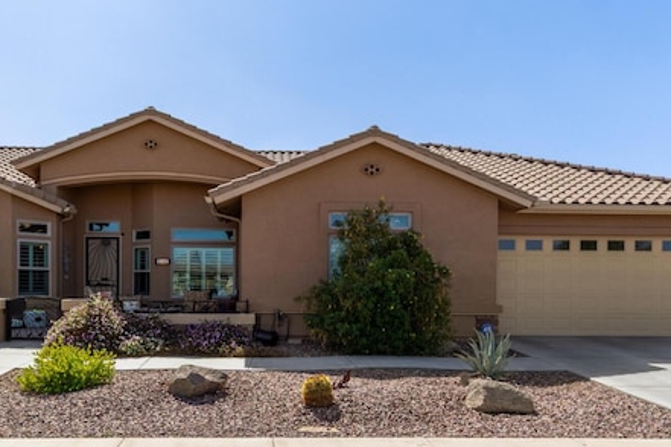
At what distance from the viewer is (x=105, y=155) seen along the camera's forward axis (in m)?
15.8

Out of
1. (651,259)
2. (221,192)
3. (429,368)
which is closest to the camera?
(429,368)

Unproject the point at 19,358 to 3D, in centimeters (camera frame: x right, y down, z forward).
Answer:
(-597, 255, 1065)

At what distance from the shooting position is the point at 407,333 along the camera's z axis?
440 inches

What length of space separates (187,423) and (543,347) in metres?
8.78

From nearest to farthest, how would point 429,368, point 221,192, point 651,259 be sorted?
1. point 429,368
2. point 221,192
3. point 651,259

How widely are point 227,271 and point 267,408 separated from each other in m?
9.40

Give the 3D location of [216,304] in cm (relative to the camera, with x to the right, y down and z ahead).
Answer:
(-283, 195, 1357)

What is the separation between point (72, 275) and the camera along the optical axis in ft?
54.9

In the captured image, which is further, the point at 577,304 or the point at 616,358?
the point at 577,304

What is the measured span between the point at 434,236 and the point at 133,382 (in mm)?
7327

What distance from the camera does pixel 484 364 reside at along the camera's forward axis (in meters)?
8.56

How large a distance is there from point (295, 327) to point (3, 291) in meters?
7.98

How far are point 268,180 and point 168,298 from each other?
18.7 ft

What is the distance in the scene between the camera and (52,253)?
15.6 meters

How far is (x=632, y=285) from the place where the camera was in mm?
14643

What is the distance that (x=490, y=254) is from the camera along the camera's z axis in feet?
43.3

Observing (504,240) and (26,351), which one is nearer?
(26,351)

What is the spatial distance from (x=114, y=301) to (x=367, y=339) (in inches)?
230

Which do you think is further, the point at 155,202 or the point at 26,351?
the point at 155,202

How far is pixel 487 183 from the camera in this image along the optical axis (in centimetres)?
1290

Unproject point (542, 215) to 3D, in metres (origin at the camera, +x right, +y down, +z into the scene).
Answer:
(5.12, -0.20, 14.30)

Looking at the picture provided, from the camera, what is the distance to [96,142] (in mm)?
15794
